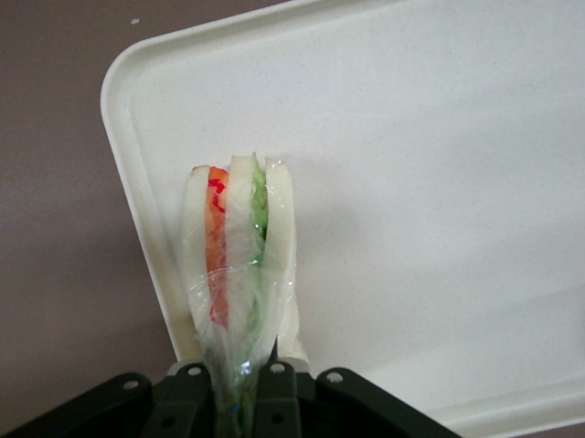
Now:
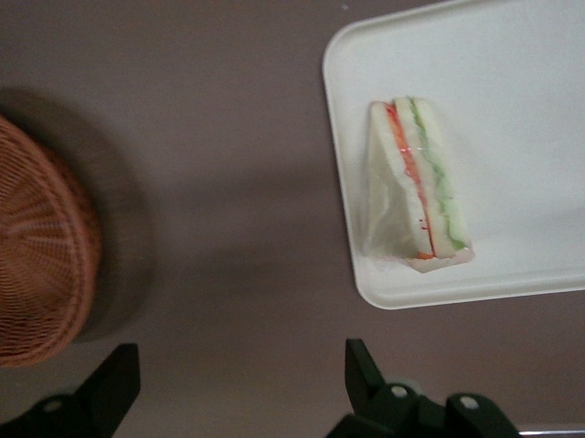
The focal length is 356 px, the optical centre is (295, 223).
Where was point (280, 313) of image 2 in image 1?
out of view
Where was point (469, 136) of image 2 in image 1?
[351, 204]
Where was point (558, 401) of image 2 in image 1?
out of view
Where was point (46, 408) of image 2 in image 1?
on the gripper
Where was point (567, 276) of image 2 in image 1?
[530, 406]
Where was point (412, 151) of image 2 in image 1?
[232, 244]
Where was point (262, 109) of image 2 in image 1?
[21, 180]
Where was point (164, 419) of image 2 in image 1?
out of view
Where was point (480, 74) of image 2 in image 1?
[352, 111]
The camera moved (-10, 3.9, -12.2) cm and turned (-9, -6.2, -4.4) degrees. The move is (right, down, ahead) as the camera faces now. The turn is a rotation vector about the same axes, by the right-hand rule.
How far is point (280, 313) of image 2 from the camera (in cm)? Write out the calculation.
Same point in image 1: out of view, so can't triangulate
Depth ≈ 39.2 cm
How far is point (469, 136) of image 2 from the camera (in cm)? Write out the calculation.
Same point in image 1: (351, 204)
Lens distortion: small
Corrected for the turn = (351, 204) rotated by (9, 6.2, 4.4) degrees = (397, 152)
Disparity in x = 397 − 469 = -72 px
Pixels from centre = 397 − 295 = 102 px
Depth = (focal length × move right − pixels from centre × move ahead) / disparity = (356 × (-10) − 102 × (-12.2)) / (-72) = (-3560 − (-1244.4)) / (-72) = -2315.6 / (-72) = 32.2 cm
